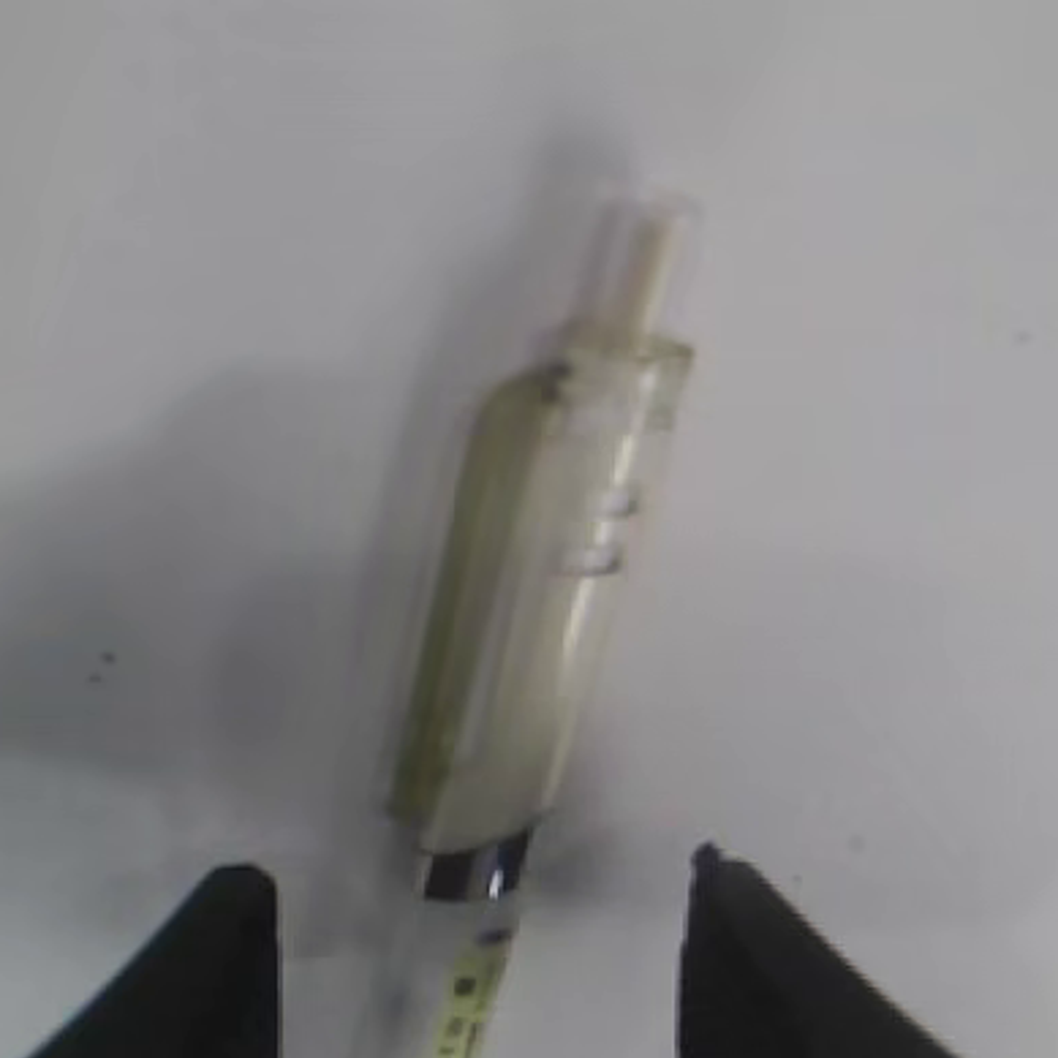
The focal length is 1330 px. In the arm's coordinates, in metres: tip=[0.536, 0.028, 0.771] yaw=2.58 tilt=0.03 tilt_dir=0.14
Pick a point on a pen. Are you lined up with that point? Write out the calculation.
Pen: at (499, 790)
Spot straight below the gripper: (480, 955)
Error right in the picture ≈ 0.001 m
Error up in the picture ≈ 0.016 m
Picture right, in the arm's axes = (cos(yaw), sin(yaw)) = (cos(2.58), sin(2.58)) = (-0.846, 0.533)
Picture up, in the arm's axes = (-sin(yaw), cos(yaw)) = (-0.533, -0.846)
Move = error right × picture right + error up × picture up = 0.001 × (-0.846, 0.533) + 0.016 × (-0.533, -0.846) = (-0.009, -0.013) m
Target = tip + move = (0.536, 0.028) + (-0.009, -0.013) = (0.527, 0.015) m
Length of the move = √((-0.009)² + (-0.013)²) = 0.016 m
Lined up (within 0.02 m)? 0.016 < 0.02, so yes
